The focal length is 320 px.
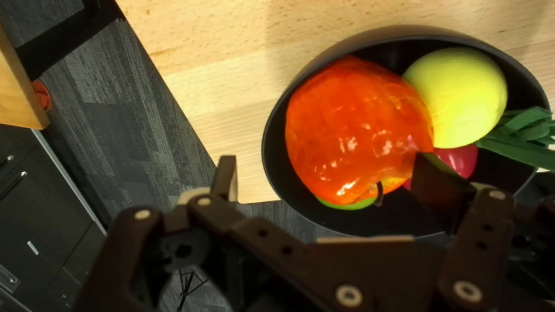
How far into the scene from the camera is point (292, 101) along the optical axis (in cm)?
18.2

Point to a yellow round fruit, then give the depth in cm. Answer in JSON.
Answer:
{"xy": [459, 95], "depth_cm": 16.8}

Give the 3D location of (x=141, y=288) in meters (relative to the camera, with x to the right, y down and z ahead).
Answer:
(-0.033, 0.031, 0.076)

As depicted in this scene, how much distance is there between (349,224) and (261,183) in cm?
11.2

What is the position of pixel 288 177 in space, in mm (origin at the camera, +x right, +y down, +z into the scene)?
(8, 15, 252)

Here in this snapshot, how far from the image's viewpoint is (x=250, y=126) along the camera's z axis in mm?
288

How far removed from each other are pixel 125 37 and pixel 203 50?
1131 mm

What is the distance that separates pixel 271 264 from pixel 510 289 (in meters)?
0.058

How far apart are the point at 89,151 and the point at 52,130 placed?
18.5cm

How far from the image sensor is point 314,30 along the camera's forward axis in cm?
22.1

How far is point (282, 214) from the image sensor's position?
5.979 ft

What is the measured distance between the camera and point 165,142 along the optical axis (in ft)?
4.987

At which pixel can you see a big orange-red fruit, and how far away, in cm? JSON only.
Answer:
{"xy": [356, 125], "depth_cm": 15.3}

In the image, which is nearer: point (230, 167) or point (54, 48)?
point (230, 167)

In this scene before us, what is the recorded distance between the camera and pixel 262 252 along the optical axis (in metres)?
0.082

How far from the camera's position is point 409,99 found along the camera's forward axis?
0.523ft

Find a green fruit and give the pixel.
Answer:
(341, 206)

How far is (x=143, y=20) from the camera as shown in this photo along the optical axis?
235 mm

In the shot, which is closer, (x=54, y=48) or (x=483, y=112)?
(x=483, y=112)

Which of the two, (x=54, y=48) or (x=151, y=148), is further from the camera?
(x=151, y=148)
